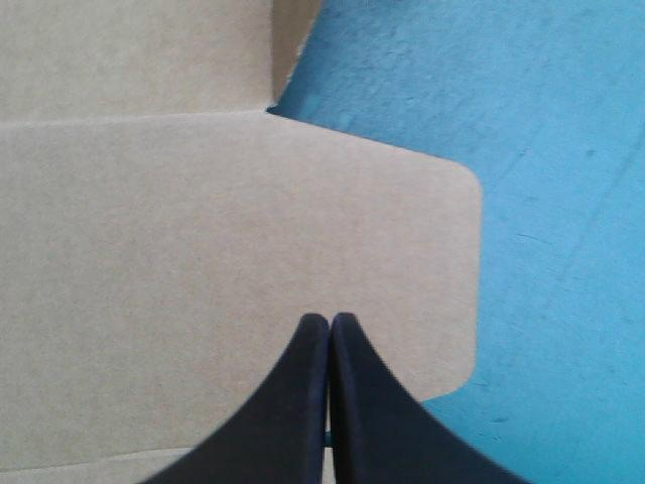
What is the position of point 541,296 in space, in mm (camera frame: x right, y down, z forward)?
(122, 43, 277)

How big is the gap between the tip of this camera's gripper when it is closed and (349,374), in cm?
3.3

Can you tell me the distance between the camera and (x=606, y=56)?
266 mm

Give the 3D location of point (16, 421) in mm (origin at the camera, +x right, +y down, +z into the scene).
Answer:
(-162, 108, 267)

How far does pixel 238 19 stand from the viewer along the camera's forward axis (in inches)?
9.86

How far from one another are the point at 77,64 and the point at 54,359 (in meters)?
0.150

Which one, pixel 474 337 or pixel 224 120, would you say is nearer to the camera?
pixel 224 120

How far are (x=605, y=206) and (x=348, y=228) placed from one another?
14.3 centimetres

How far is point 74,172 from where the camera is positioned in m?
0.239

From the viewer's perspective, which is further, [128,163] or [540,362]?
[540,362]

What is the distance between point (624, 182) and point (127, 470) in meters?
0.313

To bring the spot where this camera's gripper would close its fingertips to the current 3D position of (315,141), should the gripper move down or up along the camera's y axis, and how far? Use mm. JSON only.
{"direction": "up", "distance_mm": 68}

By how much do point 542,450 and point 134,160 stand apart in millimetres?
269

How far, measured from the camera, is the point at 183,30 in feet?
0.821

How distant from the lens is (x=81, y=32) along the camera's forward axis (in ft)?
0.811

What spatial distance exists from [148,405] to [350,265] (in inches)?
5.21

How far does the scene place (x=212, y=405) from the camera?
0.274 m

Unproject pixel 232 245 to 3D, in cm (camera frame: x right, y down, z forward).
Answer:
(-4.6, 1.4, 25.5)

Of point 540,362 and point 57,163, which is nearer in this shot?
point 57,163

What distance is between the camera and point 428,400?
27.8 centimetres

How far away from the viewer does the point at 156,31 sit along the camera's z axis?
0.250m

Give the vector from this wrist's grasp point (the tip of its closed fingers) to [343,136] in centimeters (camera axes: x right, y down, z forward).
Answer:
(0.9, -7.0, 11.1)

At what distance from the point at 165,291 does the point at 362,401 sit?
20.0 cm

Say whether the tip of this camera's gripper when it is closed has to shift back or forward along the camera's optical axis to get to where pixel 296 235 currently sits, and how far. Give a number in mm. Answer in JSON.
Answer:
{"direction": "forward", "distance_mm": 131}

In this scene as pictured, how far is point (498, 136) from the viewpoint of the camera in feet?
0.883
